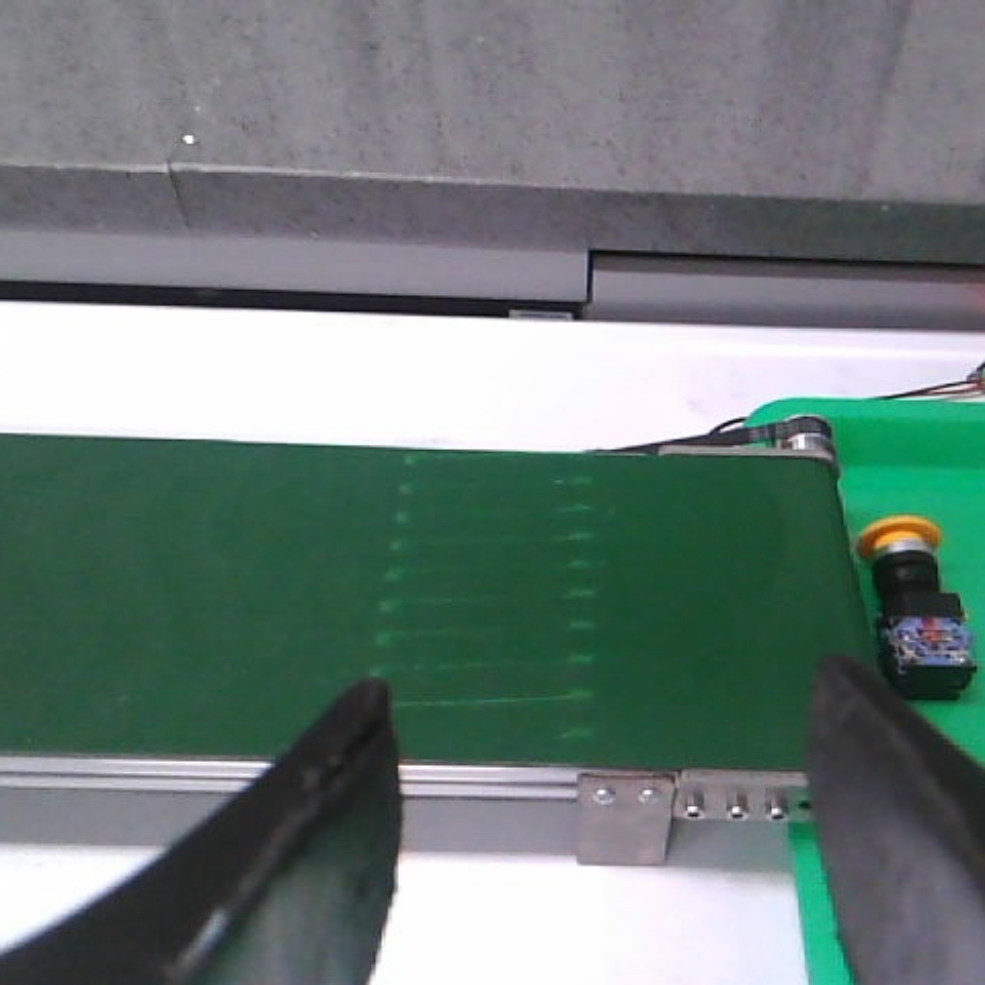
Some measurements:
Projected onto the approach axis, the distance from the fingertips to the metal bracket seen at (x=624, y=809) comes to 19 cm.
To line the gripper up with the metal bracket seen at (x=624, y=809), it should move 1 cm to the right and 16 cm down.
